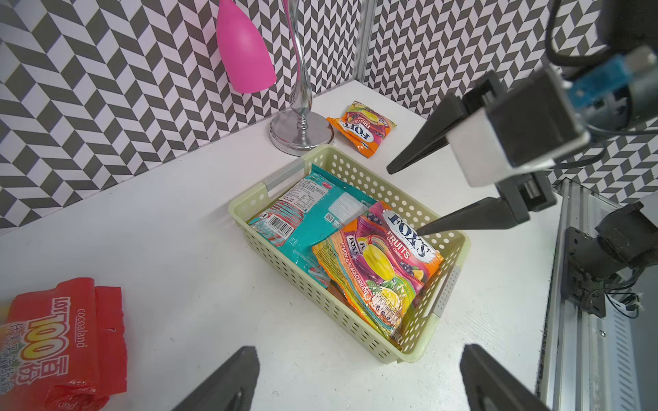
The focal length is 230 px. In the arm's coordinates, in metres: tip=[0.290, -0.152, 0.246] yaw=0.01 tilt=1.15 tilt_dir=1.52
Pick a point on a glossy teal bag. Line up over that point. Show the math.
Glossy teal bag: at (314, 220)
Going straight down, the gripper lands at: (319, 393)
Error right in the image ≈ -0.023 m
Error up in the image ≈ 0.194 m
Image right, in the arm's axes = (cos(yaw), sin(yaw)) = (cos(0.01), sin(0.01)) = (1.000, 0.010)
Image up, in the arm's axes = (-sin(yaw), cos(yaw)) = (-0.010, 1.000)
Move = error right × image right + error up × image up = -0.023 × (1.000, 0.010) + 0.194 × (-0.010, 1.000) = (-0.025, 0.194) m
New position = tip + move = (0.290, -0.152) + (-0.025, 0.194) = (0.265, 0.042) m
Distance to move = √((-0.025)² + 0.194²) = 0.196 m
Lined up already (within 0.02 m)? 0.196 ≥ 0.02, so no
